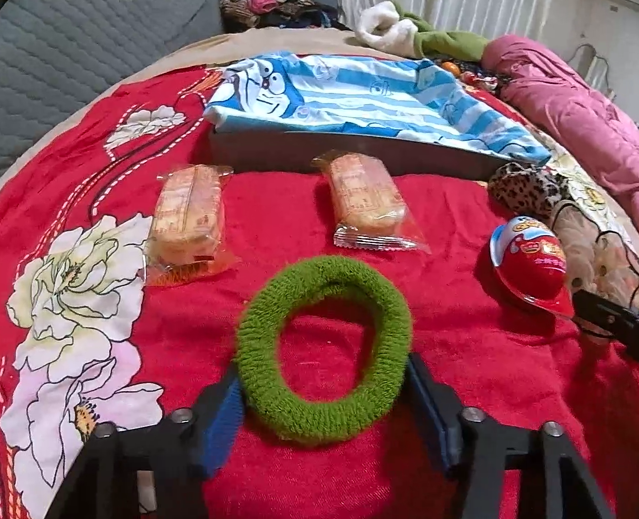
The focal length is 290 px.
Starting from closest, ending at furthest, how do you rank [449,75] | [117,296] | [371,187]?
[117,296], [371,187], [449,75]

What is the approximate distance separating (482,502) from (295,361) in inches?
3.51

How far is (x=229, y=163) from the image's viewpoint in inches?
8.27

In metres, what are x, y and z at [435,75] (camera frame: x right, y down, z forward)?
(0.165, -0.278, 0.336)

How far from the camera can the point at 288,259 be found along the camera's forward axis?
15.3 cm

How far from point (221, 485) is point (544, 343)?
17.8 centimetres

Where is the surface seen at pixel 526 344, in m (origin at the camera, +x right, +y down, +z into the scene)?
(0.113, 0.044, 0.123)

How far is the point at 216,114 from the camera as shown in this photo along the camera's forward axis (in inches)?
7.22

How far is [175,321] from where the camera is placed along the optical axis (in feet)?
0.404

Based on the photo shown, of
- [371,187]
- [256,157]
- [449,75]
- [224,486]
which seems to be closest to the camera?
[224,486]

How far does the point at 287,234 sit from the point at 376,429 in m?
0.115

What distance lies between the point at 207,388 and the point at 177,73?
1.968ft

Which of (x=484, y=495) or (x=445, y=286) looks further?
(x=445, y=286)

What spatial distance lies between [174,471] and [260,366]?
0.050 m

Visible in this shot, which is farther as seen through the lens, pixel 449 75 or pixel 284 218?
pixel 449 75

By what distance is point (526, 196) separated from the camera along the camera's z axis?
187 mm

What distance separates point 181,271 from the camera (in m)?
0.139

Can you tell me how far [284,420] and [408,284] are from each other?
9.1cm

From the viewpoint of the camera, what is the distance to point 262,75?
331 mm

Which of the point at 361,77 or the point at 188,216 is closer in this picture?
the point at 188,216

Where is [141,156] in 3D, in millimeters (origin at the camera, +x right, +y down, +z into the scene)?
(-163, -98, 217)

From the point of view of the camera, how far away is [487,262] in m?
0.158

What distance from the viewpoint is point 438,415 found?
0.231ft
